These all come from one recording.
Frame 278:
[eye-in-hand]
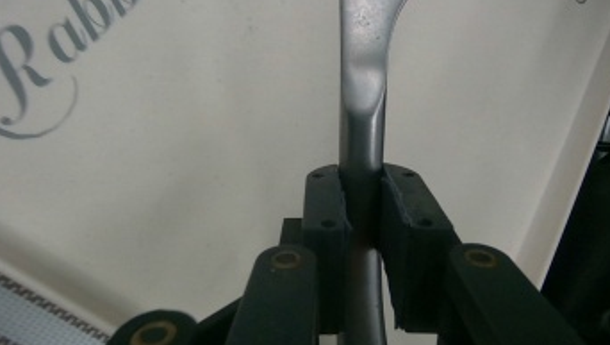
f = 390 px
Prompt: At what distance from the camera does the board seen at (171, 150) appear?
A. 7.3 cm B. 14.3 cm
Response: B

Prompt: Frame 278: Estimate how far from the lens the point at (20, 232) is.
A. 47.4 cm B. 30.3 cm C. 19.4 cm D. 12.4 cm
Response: D

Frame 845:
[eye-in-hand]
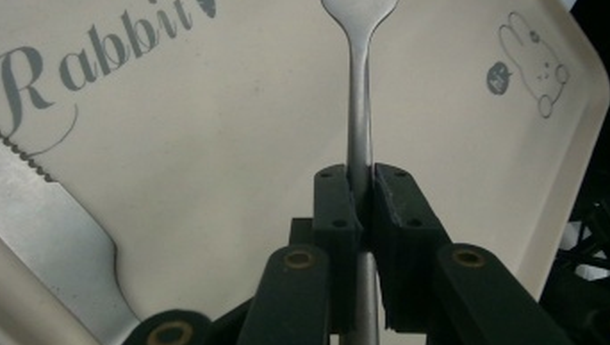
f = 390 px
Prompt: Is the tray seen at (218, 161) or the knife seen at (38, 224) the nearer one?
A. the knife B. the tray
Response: A

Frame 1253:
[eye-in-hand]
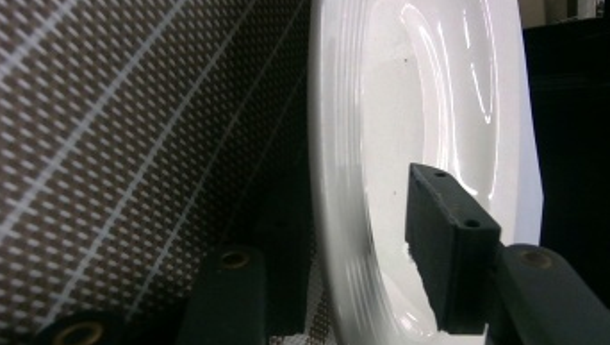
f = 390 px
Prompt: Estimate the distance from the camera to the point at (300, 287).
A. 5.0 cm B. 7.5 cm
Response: B

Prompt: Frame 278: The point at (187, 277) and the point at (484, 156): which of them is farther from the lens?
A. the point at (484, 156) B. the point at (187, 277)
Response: A

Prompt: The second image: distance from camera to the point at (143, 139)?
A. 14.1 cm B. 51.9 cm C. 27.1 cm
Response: A

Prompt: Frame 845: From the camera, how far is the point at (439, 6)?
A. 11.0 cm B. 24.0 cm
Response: B

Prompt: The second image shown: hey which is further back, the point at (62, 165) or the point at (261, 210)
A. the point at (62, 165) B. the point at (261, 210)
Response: B

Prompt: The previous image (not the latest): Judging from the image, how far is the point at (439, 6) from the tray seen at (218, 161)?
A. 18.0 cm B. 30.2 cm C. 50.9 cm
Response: A

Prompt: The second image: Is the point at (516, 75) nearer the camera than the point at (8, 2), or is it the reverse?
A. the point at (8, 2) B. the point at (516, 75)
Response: A

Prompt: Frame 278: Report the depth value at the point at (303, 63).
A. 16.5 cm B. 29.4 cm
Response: A

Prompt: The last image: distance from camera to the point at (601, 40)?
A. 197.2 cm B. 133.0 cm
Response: B

